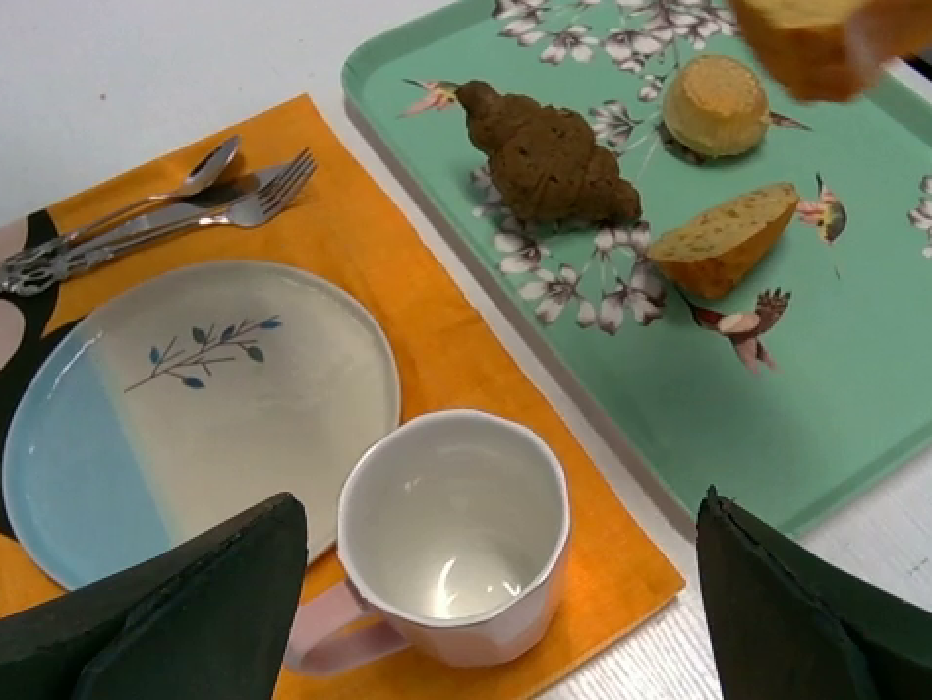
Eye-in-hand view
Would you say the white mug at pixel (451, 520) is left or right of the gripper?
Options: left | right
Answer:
left
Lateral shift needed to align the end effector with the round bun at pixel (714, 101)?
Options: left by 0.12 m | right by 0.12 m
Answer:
right by 0.12 m
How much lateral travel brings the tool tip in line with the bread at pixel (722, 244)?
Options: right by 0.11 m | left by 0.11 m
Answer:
right by 0.11 m
